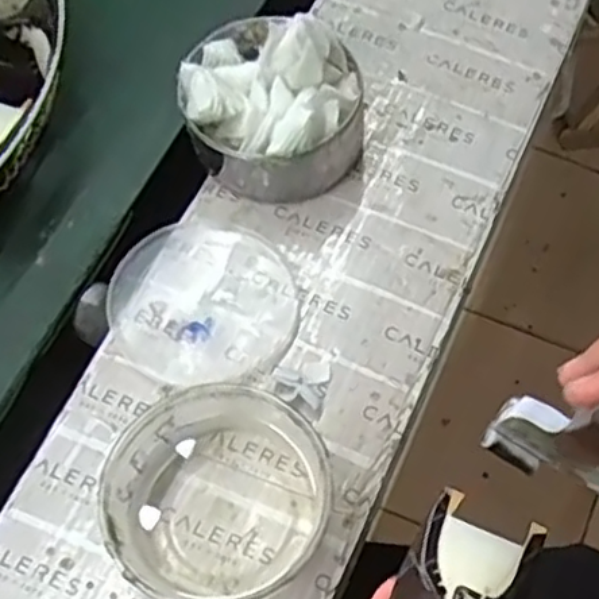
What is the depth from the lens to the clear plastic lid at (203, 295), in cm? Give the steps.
Edge pixels: (106, 304), (299, 304)
Physical span parallel to the image plane ≈ 12.5 cm
Span in the image = 299 − 106 = 193 px
Focal length ≈ 820 px
Distance from the camera = focal length × physical span / span in the image = 820 × 12.5 / 193 = 53.1 cm
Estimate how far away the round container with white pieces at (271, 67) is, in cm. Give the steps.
Edge pixels: (270, 16), (270, 203)
Physical span parallel to the image plane ≈ 12.6 cm
Span in the image = 203 − 16 = 187 px
Distance from the camera = focal length × physical span / span in the image = 820 × 12.6 / 187 = 55.3 cm
